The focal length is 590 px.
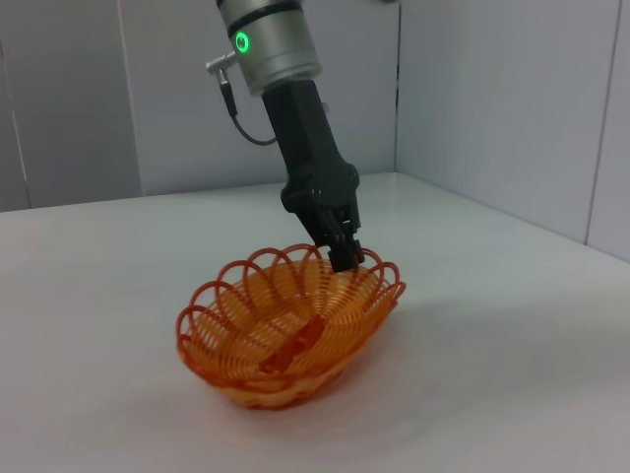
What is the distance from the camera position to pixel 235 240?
655 mm

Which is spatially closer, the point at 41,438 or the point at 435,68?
the point at 41,438

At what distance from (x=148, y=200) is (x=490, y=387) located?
0.574 m

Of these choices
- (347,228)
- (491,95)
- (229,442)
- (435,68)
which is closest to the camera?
(229,442)

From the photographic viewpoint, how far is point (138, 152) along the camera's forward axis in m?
0.834

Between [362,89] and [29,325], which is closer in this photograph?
[29,325]

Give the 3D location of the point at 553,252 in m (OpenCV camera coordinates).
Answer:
(0.237, 0.015, 0.614)

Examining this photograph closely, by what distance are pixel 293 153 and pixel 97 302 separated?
226 millimetres

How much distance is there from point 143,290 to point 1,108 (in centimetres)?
60.7

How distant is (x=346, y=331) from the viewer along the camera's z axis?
410 millimetres

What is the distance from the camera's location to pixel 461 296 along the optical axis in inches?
20.18

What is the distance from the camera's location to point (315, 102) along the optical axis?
0.412m

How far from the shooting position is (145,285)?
541 mm

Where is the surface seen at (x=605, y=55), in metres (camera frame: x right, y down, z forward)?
(0.272, -0.174, 0.576)

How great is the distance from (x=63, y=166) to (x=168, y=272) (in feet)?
1.807

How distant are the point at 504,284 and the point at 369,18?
0.511 meters

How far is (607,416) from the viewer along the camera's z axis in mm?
353

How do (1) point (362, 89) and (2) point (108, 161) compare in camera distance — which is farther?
(2) point (108, 161)

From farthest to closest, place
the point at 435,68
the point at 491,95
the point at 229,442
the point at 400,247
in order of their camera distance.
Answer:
the point at 435,68 > the point at 491,95 > the point at 400,247 > the point at 229,442

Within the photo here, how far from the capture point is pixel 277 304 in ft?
1.434

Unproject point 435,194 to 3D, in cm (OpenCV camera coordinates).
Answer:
(16.0, -6.1, 83.5)

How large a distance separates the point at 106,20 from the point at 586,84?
0.731 meters

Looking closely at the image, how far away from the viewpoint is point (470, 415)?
1.161 feet
